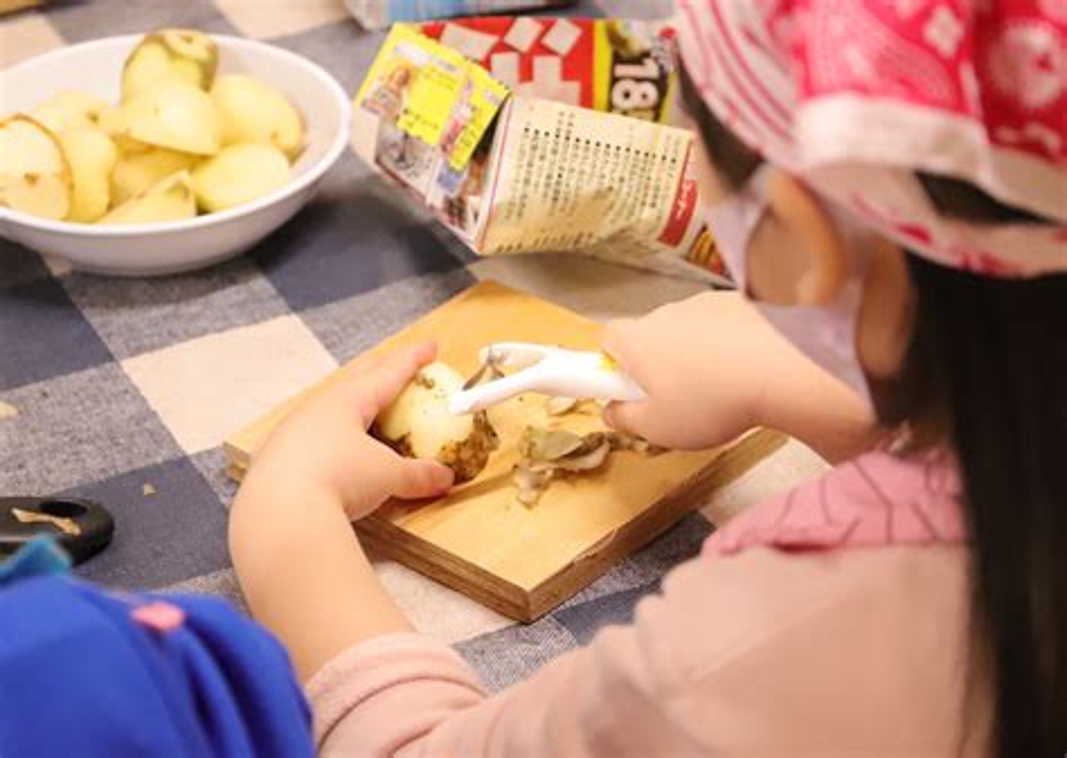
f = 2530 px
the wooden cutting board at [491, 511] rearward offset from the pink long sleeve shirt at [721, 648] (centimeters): 28
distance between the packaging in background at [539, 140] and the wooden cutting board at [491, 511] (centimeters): 25
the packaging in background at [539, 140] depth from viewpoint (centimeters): 138
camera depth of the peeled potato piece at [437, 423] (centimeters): 125
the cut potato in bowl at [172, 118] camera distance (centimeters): 142
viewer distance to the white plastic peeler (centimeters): 125
